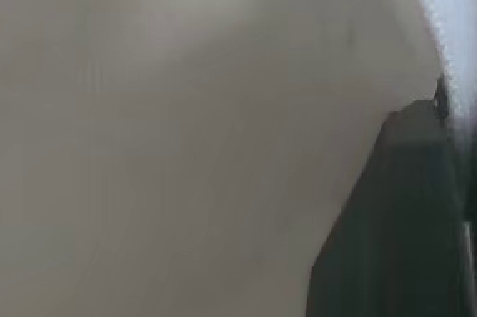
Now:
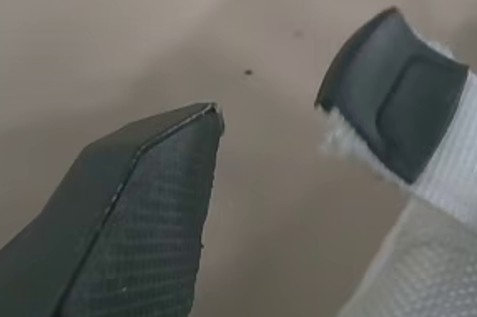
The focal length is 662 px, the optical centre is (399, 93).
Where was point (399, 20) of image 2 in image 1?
moved
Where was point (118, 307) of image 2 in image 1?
on the gripper
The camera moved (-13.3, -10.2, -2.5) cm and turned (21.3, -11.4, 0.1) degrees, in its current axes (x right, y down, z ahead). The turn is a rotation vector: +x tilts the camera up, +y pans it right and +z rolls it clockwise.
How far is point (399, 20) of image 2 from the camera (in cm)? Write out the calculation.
Match in image 1: it moved, so can't triangulate
Estimated depth ≈ 10.0 cm
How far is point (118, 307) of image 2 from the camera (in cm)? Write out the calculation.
Match in image 1: it moves with the camera, so can't triangulate
Estimated depth ≈ 6.5 cm
